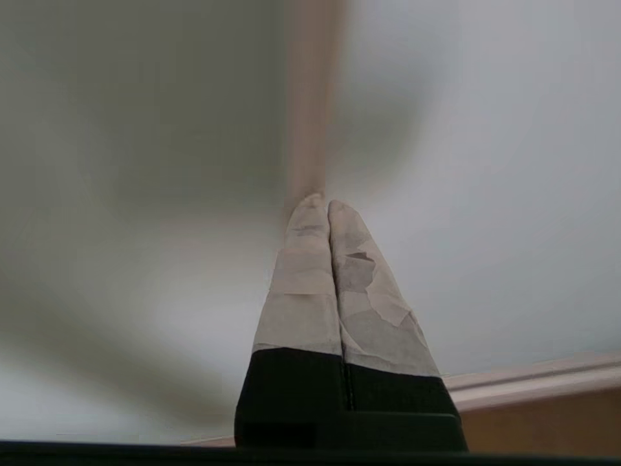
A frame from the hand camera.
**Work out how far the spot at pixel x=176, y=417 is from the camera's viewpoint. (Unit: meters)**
Approximately 0.443 meters.

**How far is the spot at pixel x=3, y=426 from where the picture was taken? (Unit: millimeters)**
357 millimeters, roughly.

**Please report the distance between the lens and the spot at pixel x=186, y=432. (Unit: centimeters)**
51.4 centimeters from the camera.

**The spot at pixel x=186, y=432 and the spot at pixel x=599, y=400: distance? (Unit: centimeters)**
About 86.9 centimeters.

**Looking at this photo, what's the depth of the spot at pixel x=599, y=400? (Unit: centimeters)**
The spot at pixel x=599, y=400 sits about 91.2 centimeters away.

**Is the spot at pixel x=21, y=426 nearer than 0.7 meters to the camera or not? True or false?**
True.

